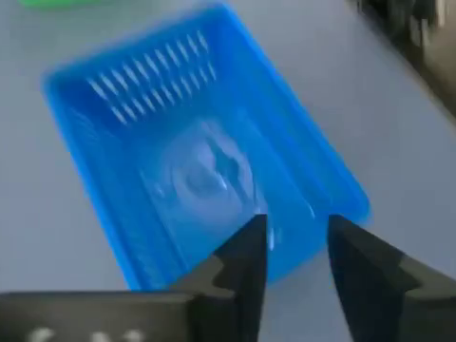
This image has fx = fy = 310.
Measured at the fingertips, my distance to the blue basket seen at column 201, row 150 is 0.13 metres.
